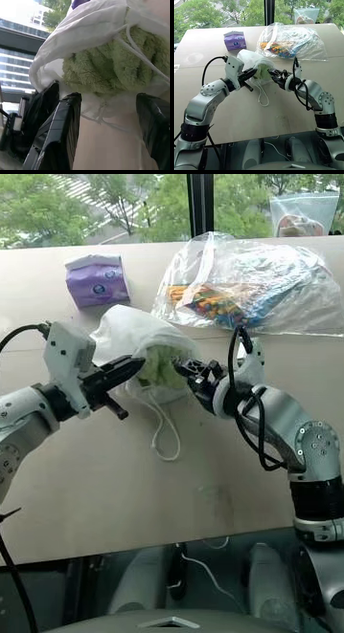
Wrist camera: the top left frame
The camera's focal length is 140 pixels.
The depth of the towel at pixel (116, 67) is 11.4 centimeters.
The straight-line distance between point (82, 65) and the towel at pixel (116, 67) is 3.5 centimeters.
Taking depth into account, point (109, 23) and point (116, 35) are 1.1 centimeters apart.
The z-distance from the camera to point (136, 21) is 9.8 centimeters.
Looking through the camera, point (82, 65) is about 13.4 centimeters away.
